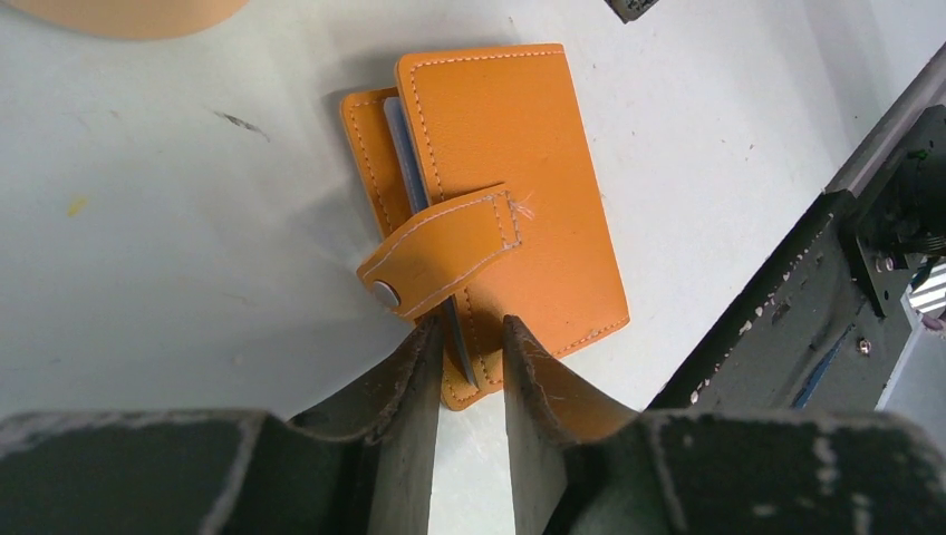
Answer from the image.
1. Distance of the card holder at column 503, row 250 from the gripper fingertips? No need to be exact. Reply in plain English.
Right now, the card holder at column 503, row 250 is 3 centimetres from the gripper tips.
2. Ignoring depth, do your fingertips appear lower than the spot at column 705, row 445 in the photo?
No.
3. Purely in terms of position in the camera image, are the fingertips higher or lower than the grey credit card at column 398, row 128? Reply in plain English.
The fingertips are lower in the camera image.
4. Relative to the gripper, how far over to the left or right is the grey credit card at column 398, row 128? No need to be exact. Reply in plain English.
With respect to the gripper tips, the lateral displacement of the grey credit card at column 398, row 128 is 2 centimetres to the left.
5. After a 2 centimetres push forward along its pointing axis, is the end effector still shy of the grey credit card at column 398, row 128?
Yes.
